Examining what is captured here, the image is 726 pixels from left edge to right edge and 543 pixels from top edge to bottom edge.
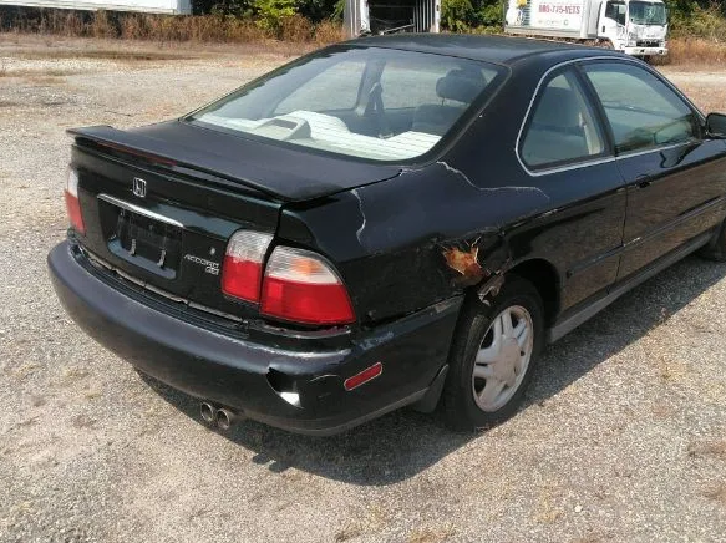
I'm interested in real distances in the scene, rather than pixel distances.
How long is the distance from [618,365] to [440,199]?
162 cm

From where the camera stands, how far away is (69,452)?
2999mm

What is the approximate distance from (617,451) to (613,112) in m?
1.70

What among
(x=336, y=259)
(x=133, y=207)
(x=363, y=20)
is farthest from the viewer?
(x=363, y=20)

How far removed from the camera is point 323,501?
2756 millimetres

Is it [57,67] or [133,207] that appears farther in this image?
[57,67]

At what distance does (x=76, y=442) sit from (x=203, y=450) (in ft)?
1.67

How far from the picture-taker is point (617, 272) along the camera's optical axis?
12.1ft

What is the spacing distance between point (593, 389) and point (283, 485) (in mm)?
1562

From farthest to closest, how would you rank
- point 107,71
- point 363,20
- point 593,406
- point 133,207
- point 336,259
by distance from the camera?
point 363,20 > point 107,71 > point 593,406 > point 133,207 > point 336,259

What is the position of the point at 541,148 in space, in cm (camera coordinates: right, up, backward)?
(78, 54, -319)

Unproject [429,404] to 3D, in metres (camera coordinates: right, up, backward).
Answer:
(0.26, -0.51, -2.87)

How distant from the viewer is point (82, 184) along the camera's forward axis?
3.17 m

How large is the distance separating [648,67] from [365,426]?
104 inches

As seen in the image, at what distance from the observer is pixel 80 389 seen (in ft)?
11.2

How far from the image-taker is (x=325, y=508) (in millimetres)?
2719

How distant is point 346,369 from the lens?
2419mm

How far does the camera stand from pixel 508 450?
9.98ft

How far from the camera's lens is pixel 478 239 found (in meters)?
2.75

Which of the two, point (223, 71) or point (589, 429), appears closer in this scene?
point (589, 429)

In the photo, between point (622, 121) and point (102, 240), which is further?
point (622, 121)

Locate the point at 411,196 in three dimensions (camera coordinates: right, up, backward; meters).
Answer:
(0.17, 0.27, -2.63)

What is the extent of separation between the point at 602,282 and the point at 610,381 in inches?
19.1
